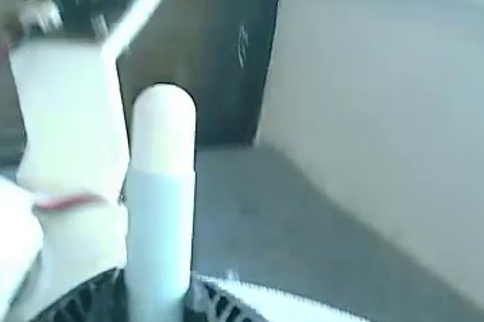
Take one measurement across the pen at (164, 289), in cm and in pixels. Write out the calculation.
Actual span ~ 1.2 cm
Edges: (126, 289), (187, 290)
Span in the image = sqrt((187 - 126)**2 + (290 - 289)**2) = 61 px
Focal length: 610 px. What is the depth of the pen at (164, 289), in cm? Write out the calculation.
Depth = focal length * actual span / span in the image = 610 * 1.2 / 61 = 12.0 cm
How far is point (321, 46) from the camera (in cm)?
69.3
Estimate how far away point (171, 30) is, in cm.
70.0
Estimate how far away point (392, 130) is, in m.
0.621
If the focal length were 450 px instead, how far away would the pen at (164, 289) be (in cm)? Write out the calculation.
Depth = focal length * actual span / span in the image = 450 * 1.2 / 61 = 8.9 cm
